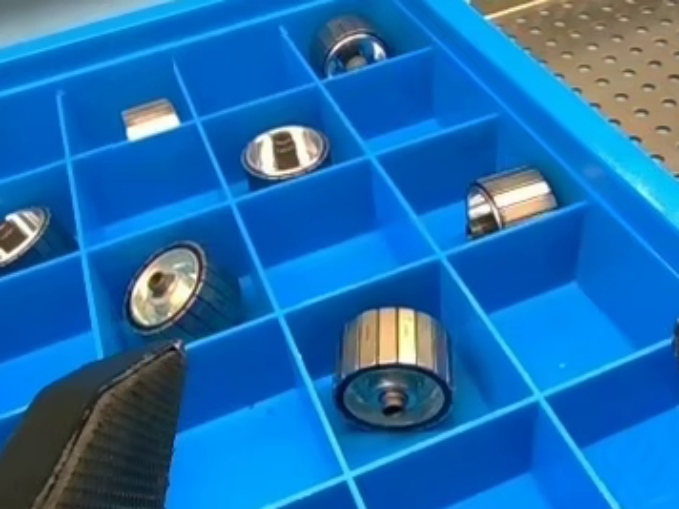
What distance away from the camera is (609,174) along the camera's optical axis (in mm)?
209

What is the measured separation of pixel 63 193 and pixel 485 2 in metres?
0.238

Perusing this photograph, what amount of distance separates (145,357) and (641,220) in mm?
155

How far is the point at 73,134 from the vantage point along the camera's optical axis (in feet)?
0.983

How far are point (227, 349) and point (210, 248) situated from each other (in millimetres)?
49

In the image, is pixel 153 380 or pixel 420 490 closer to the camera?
pixel 153 380

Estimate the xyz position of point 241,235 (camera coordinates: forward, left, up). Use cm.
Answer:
(24.1, 3.2, 0.6)

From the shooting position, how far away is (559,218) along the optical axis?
222 millimetres

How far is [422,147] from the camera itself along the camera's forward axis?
25.7cm

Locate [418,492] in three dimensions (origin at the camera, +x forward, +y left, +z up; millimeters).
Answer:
(185, -20, -60)

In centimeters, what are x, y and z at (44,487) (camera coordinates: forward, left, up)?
(6.6, 2.6, -2.1)

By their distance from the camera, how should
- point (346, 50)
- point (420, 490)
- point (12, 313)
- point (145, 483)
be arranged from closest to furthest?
point (145, 483), point (420, 490), point (12, 313), point (346, 50)

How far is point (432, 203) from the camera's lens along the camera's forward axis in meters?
0.272

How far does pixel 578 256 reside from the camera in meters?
0.235

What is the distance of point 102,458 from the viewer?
0.075 meters

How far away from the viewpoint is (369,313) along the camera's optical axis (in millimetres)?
205

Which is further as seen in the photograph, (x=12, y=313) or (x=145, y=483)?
(x=12, y=313)

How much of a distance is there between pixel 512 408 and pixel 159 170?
6.74 inches

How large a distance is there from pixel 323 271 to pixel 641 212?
10.9 centimetres

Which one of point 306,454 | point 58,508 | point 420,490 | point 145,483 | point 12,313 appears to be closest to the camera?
point 58,508

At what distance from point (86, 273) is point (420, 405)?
11.0cm

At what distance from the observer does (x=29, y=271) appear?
236 mm

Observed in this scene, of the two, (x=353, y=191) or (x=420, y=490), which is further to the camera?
(x=353, y=191)
